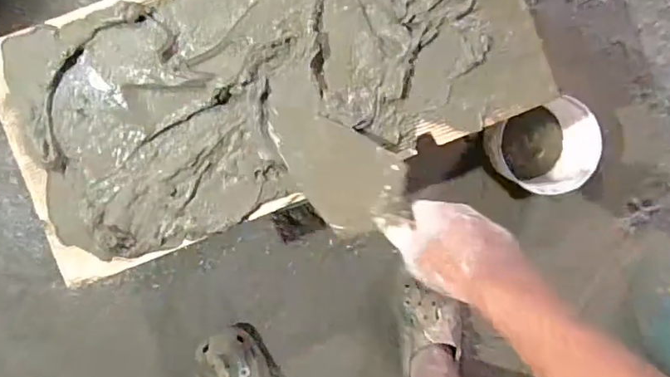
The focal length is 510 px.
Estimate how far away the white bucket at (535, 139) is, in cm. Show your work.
Edge pixels: (494, 169), (599, 123)
Real size: about 19.7 cm
Size in pixels = sqrt((599 - 494)^2 + (169 - 123)^2) = 115 px
Distance from the camera = focal length * real size / size in pixels = 510 * 19.7 / 115 = 87.4 cm
